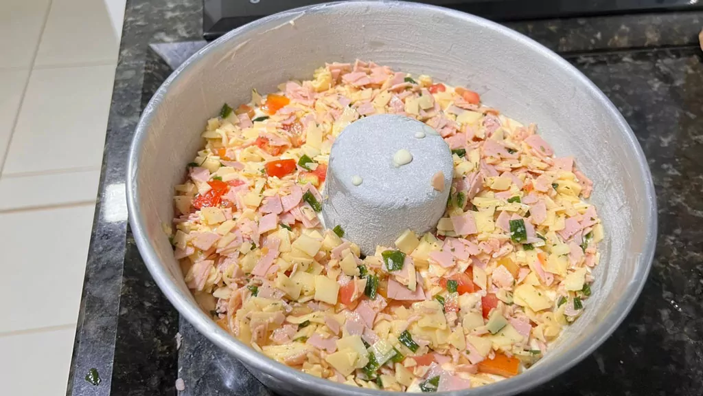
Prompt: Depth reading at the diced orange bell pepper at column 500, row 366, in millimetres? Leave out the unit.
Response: 368

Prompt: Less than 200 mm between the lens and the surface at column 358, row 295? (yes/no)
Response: no

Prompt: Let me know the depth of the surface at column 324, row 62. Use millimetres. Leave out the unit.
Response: 486

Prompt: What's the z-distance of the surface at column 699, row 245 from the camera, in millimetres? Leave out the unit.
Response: 441

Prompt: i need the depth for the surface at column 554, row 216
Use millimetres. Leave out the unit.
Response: 417

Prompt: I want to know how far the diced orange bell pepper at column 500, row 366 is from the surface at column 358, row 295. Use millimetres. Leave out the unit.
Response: 78

